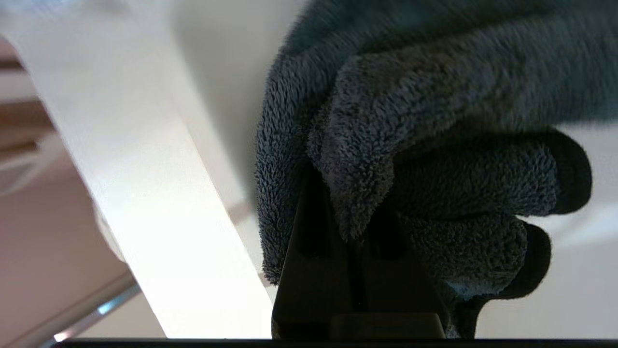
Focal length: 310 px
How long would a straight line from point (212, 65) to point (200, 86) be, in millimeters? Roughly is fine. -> About 18mm.
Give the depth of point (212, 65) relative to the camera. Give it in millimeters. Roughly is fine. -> About 176mm.
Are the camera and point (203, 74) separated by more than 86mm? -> Yep.
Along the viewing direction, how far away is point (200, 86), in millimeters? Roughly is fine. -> The depth is 187mm.
